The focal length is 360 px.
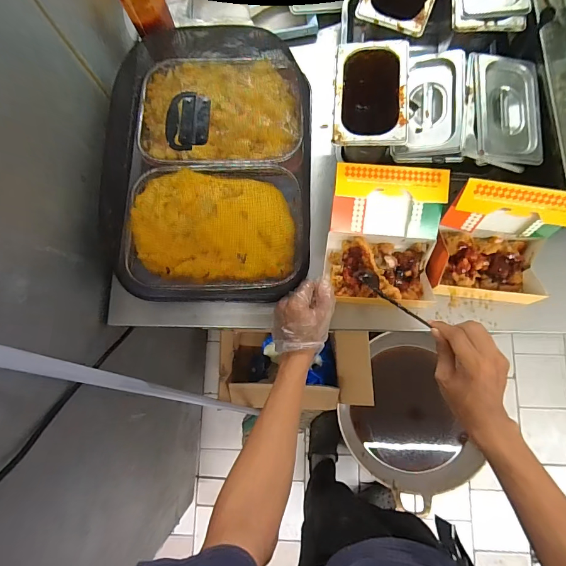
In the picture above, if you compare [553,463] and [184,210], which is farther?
[553,463]

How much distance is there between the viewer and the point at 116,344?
655 millimetres

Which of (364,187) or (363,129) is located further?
(363,129)

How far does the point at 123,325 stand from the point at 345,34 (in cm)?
70.7

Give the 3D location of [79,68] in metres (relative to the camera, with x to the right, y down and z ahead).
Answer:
(-0.319, -0.336, 0.563)

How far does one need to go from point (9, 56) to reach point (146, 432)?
2.401ft

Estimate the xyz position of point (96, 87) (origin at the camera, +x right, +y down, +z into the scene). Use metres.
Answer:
(-0.317, -0.333, 0.609)

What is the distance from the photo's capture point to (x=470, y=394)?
41.8cm

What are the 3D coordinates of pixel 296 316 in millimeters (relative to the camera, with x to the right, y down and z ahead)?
(21, 52, 561)

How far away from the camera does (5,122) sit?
431 millimetres

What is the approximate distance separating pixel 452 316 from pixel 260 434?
1.267 ft

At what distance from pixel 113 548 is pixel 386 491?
95.4 cm

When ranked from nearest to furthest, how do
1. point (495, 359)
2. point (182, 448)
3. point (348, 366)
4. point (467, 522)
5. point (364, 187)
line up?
1. point (495, 359)
2. point (364, 187)
3. point (182, 448)
4. point (348, 366)
5. point (467, 522)

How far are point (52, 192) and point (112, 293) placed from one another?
0.676 feet

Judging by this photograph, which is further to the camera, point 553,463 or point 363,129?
point 553,463

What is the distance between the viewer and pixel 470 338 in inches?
16.85

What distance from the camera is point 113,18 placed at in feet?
2.222

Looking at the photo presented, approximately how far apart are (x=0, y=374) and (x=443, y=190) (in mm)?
662

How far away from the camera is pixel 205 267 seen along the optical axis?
1.998 ft

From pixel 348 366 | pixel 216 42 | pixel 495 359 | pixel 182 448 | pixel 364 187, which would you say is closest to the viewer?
pixel 495 359

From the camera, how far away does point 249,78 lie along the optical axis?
2.093 feet

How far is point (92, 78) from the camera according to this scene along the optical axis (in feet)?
1.966

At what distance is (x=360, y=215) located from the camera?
0.585 m
